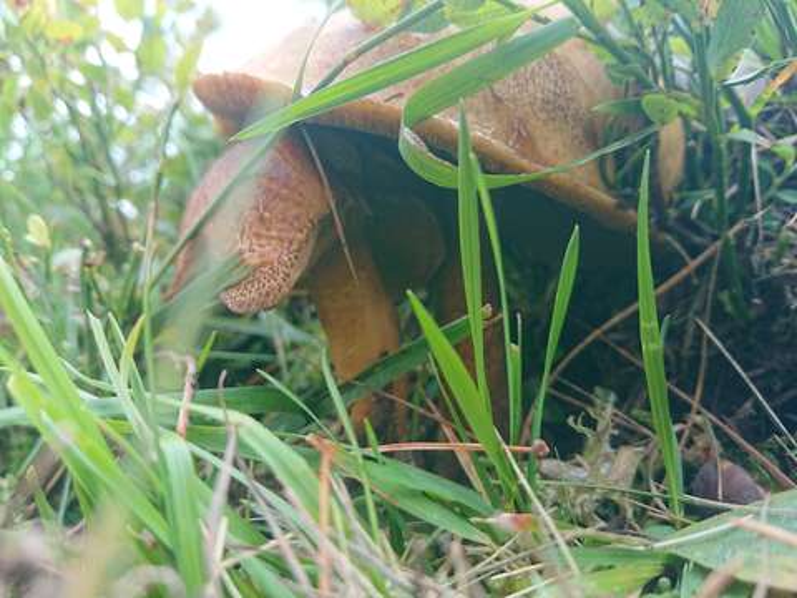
How wide should I open the fingers to get around the mushroom stem at (357,324)? Tell me briefly. Maybe 18 millimetres.
Which is the bigger of the two objects in reality, the blade of grass crossing mushroom at (656,352) or the brown mushroom cap at (493,115)? Answer in a sentence. The brown mushroom cap comes out bigger.
For my lab report, what is the width of the blade of grass crossing mushroom at (656,352)? Tell me briefly. 4 millimetres wide.
teleop here, will the mushroom at (387,191) fit between the pads at 80 millimetres open? (Y/N) N
Quick one: depth of the blade of grass crossing mushroom at (656,352)? Tell me briefly. Maybe 242 millimetres.
I need the actual distance from the brown mushroom cap at (493,115) to the blade of grass crossing mushroom at (656,352), not the on-screen one. Tell me briefly. Roughly 72 millimetres.
